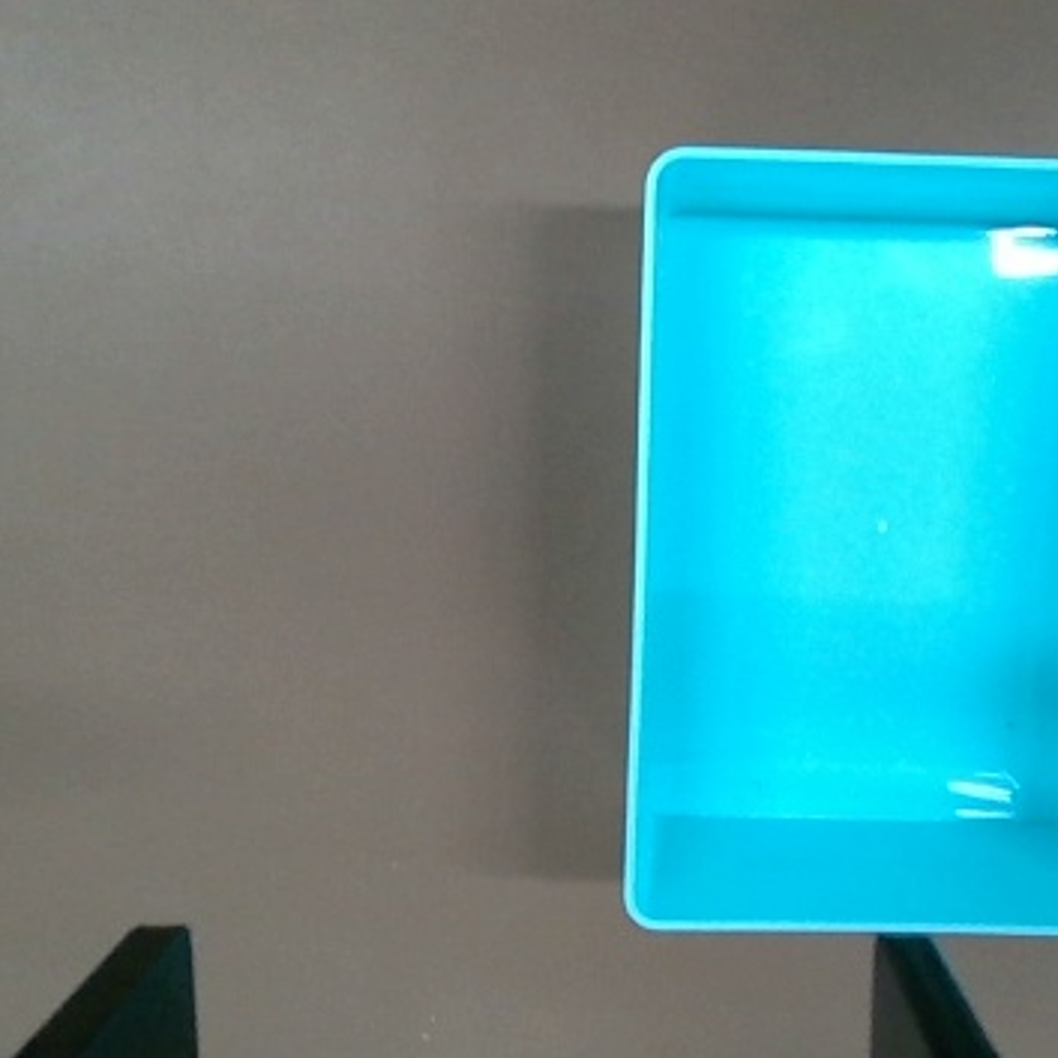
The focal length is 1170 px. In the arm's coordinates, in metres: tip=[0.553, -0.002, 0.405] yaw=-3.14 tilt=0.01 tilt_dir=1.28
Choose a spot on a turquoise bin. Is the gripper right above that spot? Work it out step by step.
Turquoise bin: pixel (945, 382)
Spot straight below the gripper: (593, 559)
Gap right in the picture ~ 0.166 m
Gap up in the picture ~ 0.083 m
Picture right, in the arm's axes = (cos(yaw), sin(yaw)) = (cos(-3.14), sin(-3.14)) = (-1.000, -0.002)
Picture up, in the arm's axes = (-sin(yaw), cos(yaw)) = (0.002, -1.000)
Move = gap right * picture right + gap up * picture up = 0.166 * (-1.000, -0.002) + 0.083 * (0.002, -1.000) = (-0.166, -0.083) m
Target = tip + move = (0.553, -0.002) + (-0.166, -0.083) = (0.387, -0.085) m
Distance to move = sqrt((-0.166)**2 + (-0.083)**2) = 0.186 m
Lined up (within 0.02 m)? 0.186 >= 0.02, so no
